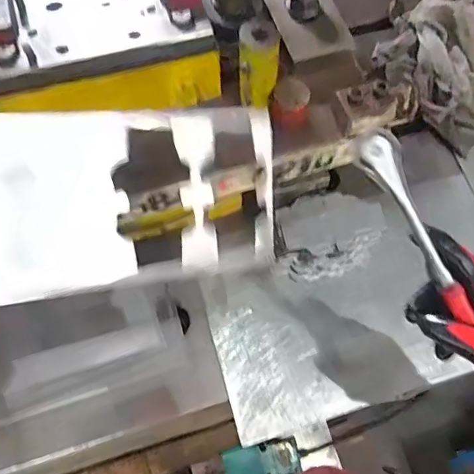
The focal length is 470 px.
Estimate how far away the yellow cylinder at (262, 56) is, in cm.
48.3
